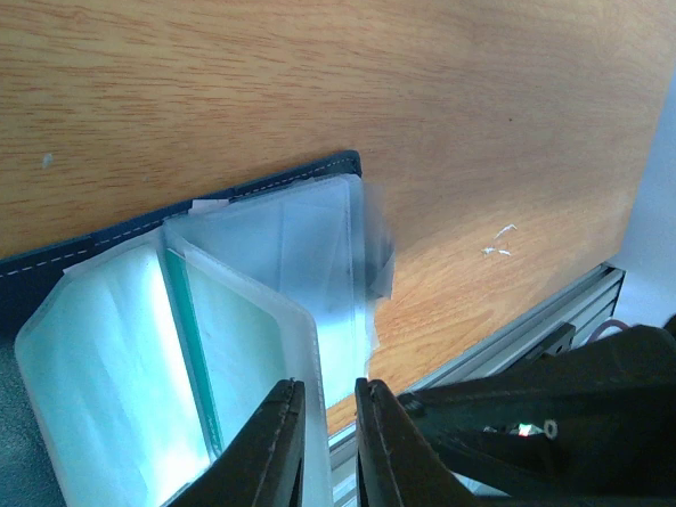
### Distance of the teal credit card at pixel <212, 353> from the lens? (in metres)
About 0.14 metres

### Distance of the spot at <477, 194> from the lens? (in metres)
About 0.26 metres

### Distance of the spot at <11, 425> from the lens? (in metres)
About 0.11 metres

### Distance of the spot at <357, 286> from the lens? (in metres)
About 0.18 metres

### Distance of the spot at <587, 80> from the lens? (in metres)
About 0.33 metres

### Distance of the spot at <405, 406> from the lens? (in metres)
About 0.12 metres

